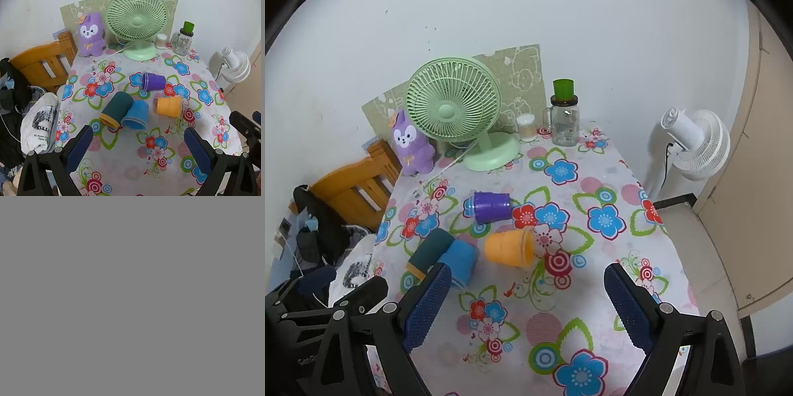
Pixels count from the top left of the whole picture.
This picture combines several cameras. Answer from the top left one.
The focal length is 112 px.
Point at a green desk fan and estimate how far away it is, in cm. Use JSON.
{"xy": [136, 23], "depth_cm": 32.0}
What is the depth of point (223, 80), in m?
1.12
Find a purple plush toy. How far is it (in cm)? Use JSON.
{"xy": [91, 34], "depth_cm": 43.4}
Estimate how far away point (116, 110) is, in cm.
31.1
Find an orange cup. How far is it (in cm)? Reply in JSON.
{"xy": [168, 106], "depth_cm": 32.4}
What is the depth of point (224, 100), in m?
0.41
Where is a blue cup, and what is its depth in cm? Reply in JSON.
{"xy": [135, 115], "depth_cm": 29.0}
